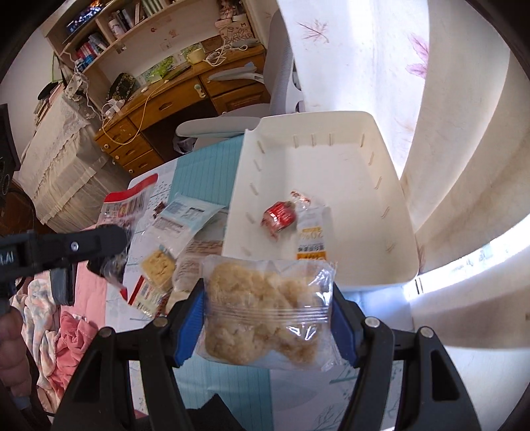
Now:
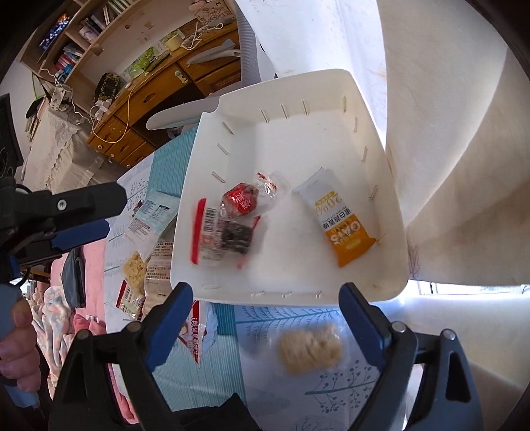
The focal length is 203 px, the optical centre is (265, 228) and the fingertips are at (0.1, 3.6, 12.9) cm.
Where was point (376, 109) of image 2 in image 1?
[396, 149]
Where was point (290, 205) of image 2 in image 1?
[321, 219]
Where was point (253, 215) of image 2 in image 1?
[291, 226]
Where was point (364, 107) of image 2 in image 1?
[383, 145]
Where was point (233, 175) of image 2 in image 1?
[265, 189]
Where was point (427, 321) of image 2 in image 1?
[428, 302]
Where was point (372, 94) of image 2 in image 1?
[395, 138]
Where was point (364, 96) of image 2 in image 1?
[384, 137]
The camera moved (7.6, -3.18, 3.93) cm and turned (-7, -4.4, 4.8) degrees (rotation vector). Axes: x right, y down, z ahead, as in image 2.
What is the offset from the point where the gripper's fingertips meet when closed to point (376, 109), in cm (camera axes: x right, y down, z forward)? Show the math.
In image 1: (396, 149)
Lens distortion: too large to triangulate
Depth by eye ≈ 15.5 cm
Right of the camera ≈ 11.2 cm
Down from the camera ≈ -11.9 cm
Offset = (right, down, depth) − fingertips = (11.2, -11.9, 15.5) − (0.1, 3.6, 12.9) = (11.1, -15.5, 2.6) cm
Between the fingers? no
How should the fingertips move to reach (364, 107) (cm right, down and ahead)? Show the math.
In image 1: (383, 145)
Lens distortion: too large to triangulate
Depth by eye ≈ 19.0 cm
Right of the camera ≈ 11.9 cm
Down from the camera ≈ -14.4 cm
Offset = (right, down, depth) − fingertips = (11.9, -14.4, 19.0) − (0.1, 3.6, 12.9) = (11.8, -18.0, 6.1) cm
Between the fingers? no
